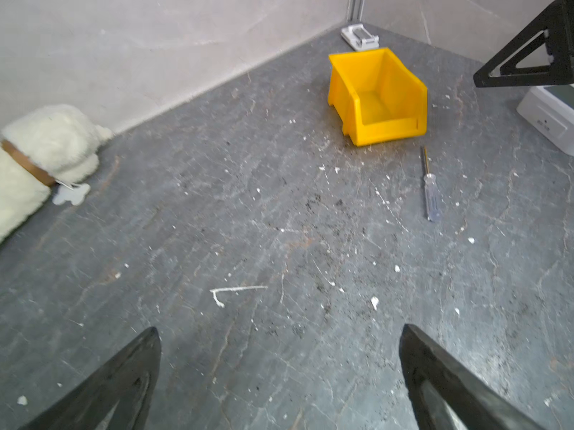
**Give a pixel on the screwdriver, and its distance along the optical axis in m.**
(430,185), 0.38 m

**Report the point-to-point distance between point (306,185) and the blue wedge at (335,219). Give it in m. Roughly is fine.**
This image doesn't seem to have a blue wedge in it.

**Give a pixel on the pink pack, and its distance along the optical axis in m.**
I can't find the pink pack in this picture.

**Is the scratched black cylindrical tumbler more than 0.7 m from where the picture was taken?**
I don't see any scratched black cylindrical tumbler in this image.

